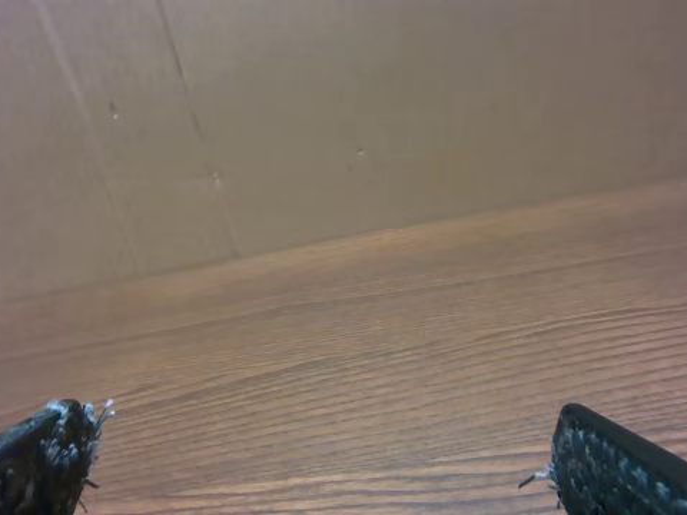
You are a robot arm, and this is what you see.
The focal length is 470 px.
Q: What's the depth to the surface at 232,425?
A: Around 362 mm.
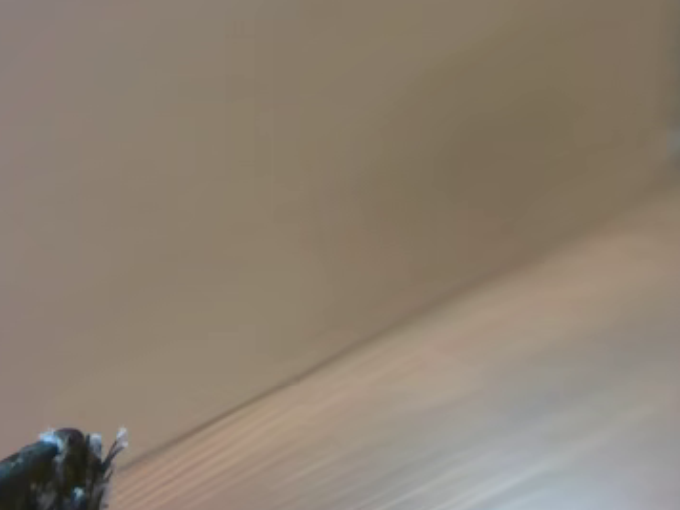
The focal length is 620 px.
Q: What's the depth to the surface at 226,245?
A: Around 445 mm.
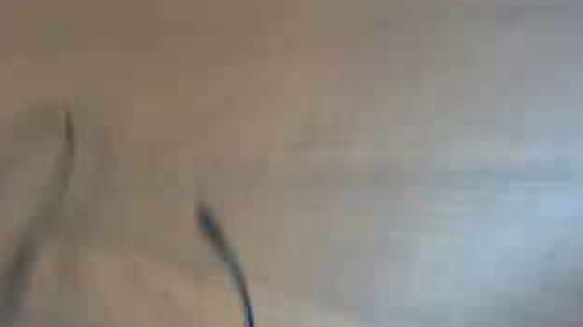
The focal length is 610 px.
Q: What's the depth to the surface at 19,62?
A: Around 564 mm.
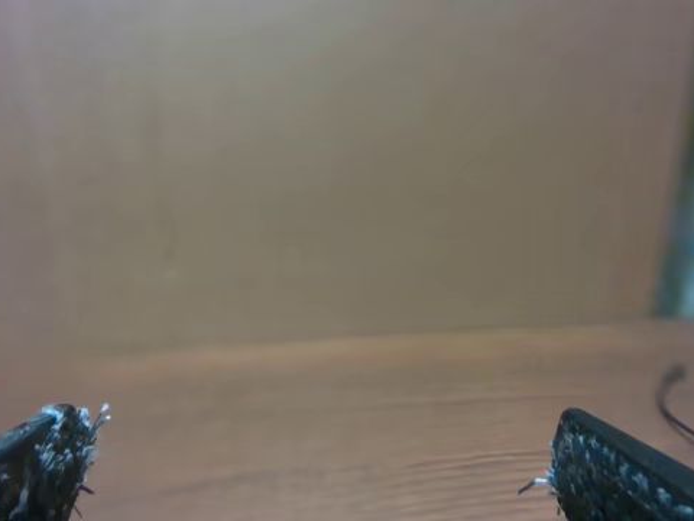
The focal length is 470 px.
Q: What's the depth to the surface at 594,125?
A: Around 611 mm.
